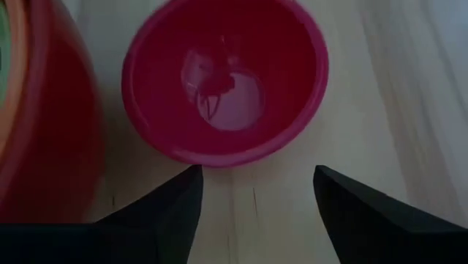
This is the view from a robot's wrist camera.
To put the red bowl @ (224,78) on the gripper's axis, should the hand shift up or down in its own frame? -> up
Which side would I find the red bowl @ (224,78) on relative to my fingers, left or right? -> left
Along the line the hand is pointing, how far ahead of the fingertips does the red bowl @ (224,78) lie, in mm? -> 84 mm
